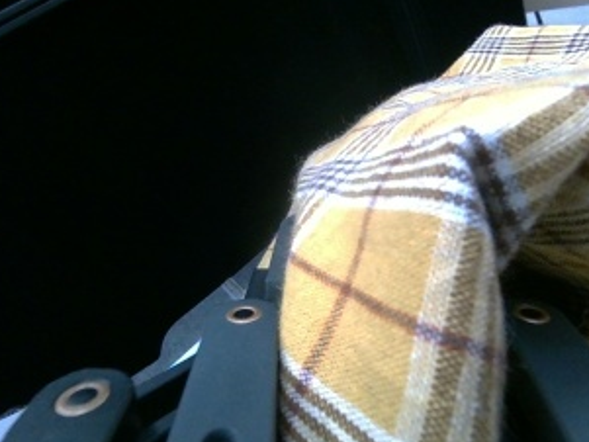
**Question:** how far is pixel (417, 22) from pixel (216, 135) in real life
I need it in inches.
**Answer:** 28.5

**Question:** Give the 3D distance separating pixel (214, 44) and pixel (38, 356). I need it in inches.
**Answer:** 34.9

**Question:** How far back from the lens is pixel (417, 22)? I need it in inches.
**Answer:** 50.7

